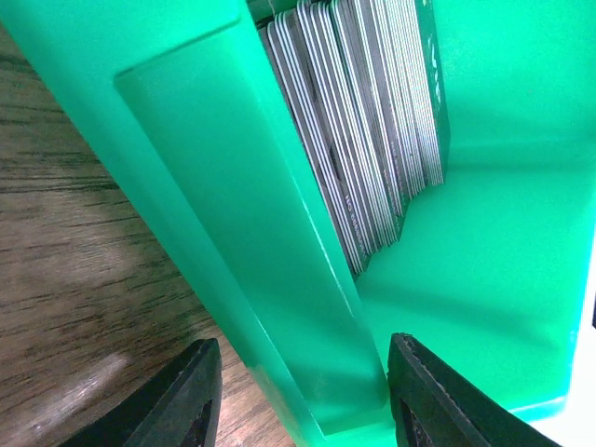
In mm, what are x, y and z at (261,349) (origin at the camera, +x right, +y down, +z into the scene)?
(-8, 25, 75)

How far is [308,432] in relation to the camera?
9.3cm

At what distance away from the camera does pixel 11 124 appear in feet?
0.218

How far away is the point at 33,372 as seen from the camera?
0.072 meters

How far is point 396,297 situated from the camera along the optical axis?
123 millimetres

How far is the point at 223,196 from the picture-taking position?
2.29 inches

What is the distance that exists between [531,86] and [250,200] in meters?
0.161

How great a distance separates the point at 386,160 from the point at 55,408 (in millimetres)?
119

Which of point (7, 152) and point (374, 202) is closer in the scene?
point (7, 152)

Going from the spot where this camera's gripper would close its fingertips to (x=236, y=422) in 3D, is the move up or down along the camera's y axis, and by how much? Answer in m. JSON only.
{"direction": "down", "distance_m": 0.027}

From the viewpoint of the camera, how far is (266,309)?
0.230 feet

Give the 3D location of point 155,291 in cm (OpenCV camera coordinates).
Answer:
(-3.6, 1.6, 9.0)

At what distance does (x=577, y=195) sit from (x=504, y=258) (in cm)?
4.5

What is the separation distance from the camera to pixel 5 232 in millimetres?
67

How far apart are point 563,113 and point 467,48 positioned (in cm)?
5.2

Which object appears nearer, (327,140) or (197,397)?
(197,397)

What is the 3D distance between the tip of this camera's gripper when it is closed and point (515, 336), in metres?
0.058

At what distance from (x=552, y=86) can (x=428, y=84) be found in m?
0.061

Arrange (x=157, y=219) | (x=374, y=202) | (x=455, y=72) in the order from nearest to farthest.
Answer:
(x=157, y=219)
(x=374, y=202)
(x=455, y=72)

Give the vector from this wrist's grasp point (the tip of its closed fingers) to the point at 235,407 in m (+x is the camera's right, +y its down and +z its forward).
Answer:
(-0.021, 0.022, 0.018)

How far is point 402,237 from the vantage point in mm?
144

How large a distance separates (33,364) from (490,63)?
0.630 ft

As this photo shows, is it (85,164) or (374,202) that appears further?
(374,202)

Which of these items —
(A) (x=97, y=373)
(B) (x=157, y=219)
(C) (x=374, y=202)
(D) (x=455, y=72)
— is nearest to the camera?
(B) (x=157, y=219)

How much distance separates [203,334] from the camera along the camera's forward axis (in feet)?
0.334

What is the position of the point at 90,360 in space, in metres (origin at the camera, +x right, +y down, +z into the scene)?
(-0.047, 0.030, 0.080)

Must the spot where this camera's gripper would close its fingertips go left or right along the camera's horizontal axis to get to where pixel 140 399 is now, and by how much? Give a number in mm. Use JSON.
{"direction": "left", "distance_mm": 28}
